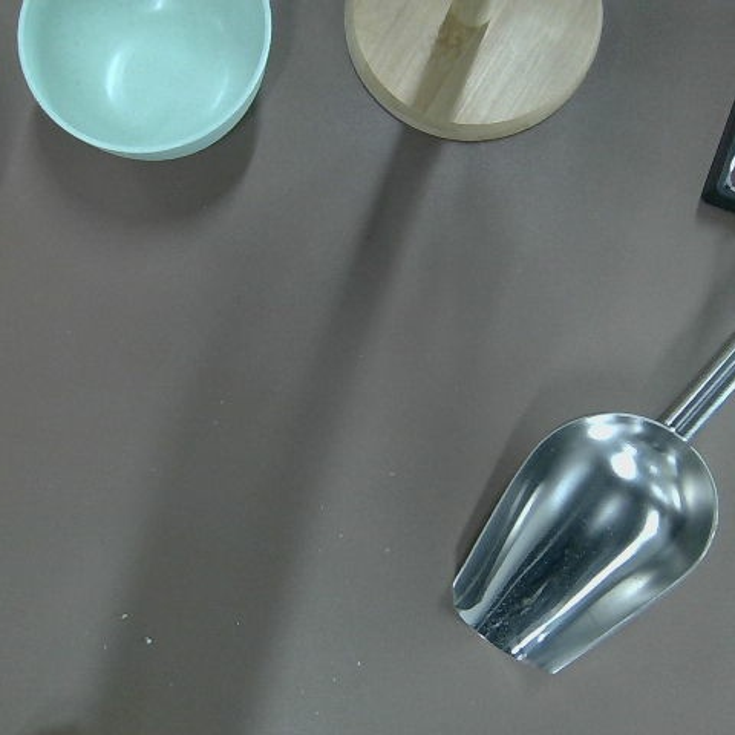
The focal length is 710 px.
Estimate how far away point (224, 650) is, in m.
0.393
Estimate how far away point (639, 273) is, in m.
0.405
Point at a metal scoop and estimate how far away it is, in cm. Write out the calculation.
Position in the image: (605, 516)
Opposite edges: (602, 413), (706, 547)
Apparent span = sqrt((706 - 602)**2 + (547 - 413)**2) = 170 px
Real span ~ 8.3 cm
Distance = focal length * real span / apparent span = 710 * 8.3 / 170 = 34.7 cm
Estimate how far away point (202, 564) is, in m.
0.398
